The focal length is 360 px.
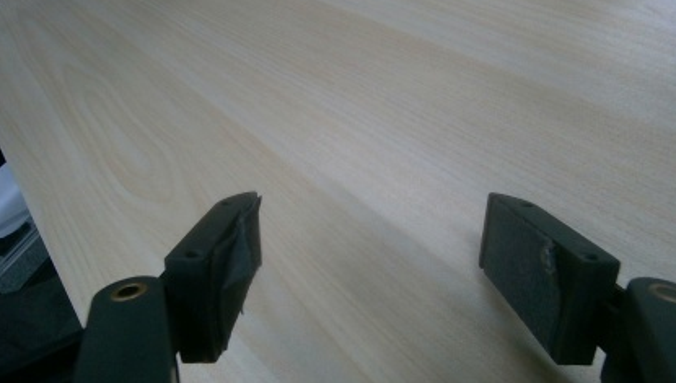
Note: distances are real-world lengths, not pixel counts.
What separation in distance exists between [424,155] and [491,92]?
36 mm

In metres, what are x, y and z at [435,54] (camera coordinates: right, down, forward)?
(0.042, -0.059, 0.152)

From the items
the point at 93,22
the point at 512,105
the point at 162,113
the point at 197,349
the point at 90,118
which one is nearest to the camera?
the point at 197,349

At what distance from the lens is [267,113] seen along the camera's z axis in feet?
0.555

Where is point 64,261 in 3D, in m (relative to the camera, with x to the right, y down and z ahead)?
(-0.134, 0.034, 0.173)

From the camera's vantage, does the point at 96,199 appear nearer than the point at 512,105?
No

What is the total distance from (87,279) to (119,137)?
0.080 metres

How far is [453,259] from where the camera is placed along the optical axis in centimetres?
11.5

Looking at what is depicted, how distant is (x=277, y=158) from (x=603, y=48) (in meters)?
0.132

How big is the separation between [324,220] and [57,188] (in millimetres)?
166

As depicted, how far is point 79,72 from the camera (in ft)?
0.801

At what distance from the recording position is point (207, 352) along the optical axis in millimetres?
70

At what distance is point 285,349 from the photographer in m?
0.121

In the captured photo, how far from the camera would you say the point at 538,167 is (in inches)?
4.68

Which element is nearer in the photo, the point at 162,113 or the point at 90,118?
the point at 162,113

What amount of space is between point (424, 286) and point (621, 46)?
4.41 inches

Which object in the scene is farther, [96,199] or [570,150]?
[96,199]

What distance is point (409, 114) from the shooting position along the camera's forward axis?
14.3 centimetres

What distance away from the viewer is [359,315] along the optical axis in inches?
4.63

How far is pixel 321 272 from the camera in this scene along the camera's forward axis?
5.04 inches

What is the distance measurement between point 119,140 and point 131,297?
0.166m

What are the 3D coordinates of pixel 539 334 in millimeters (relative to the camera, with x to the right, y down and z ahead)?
(42, 30, 74)

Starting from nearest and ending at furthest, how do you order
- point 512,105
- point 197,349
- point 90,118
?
point 197,349, point 512,105, point 90,118
